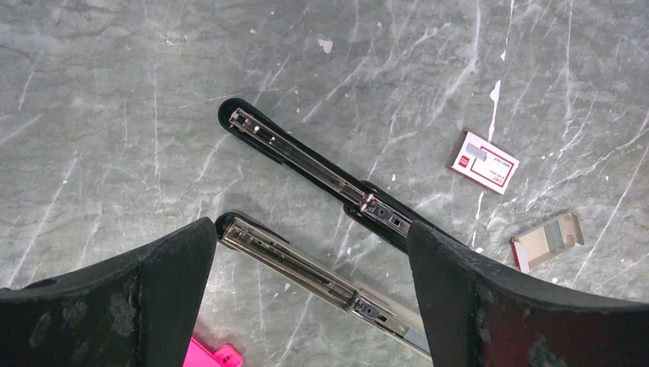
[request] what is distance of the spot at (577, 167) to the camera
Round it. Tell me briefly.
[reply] Roughly 36 cm.
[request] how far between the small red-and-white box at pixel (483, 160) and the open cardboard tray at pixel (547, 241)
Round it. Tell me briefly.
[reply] It comes to 12 cm.
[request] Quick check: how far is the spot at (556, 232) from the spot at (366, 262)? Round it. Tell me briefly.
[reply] Approximately 22 cm.
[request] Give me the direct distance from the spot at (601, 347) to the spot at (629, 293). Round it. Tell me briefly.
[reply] It's about 50 cm.
